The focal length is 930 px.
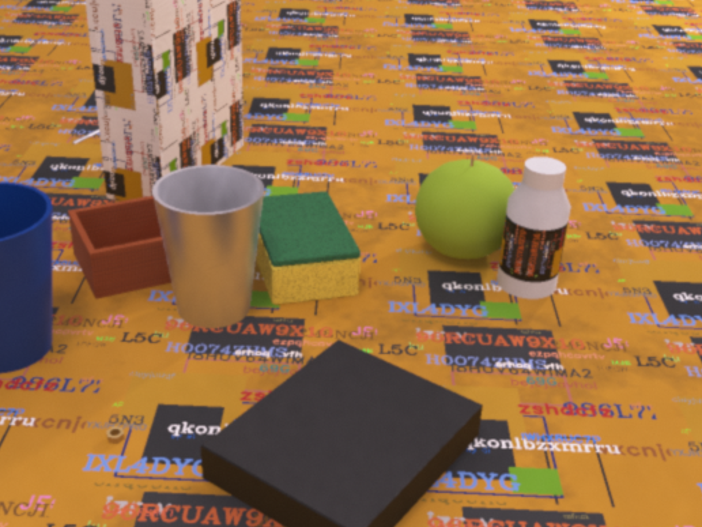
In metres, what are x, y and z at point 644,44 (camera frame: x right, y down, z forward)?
(0.405, -0.303, 1.295)

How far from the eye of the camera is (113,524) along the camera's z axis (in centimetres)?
50.8

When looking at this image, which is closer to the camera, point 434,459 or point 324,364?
point 434,459

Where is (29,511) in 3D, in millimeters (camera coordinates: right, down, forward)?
(-179, 137, 514)

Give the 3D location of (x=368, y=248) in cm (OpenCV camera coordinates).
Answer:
(1.4, -1.3, 78.0)

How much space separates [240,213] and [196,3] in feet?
0.865

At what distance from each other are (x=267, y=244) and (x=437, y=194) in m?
0.141

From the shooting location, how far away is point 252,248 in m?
0.653

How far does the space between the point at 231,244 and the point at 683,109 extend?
0.671 metres

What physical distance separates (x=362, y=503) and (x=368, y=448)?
4.3 cm

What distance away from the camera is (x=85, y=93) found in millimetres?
1055

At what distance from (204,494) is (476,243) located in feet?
1.018

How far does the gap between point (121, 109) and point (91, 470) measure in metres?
0.350

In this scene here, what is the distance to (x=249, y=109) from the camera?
1.033m

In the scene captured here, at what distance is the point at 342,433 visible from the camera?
0.541m

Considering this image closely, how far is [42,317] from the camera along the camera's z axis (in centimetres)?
61.7

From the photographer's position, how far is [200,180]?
676mm

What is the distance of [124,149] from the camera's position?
2.636 feet

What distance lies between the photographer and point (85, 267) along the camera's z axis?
71.4 centimetres
